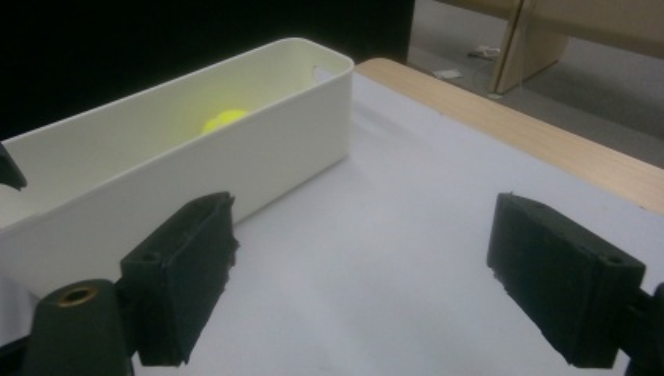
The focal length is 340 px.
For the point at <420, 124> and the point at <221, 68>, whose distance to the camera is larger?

Comparing the point at <221, 68> and the point at <420, 124>, the more distant object is the point at <420, 124>.

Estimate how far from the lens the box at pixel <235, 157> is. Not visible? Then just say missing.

The camera's distance to the box at pixel <235, 157> comes out to 247 mm.

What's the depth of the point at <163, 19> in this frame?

The point at <163, 19> is at a depth of 1088 mm.

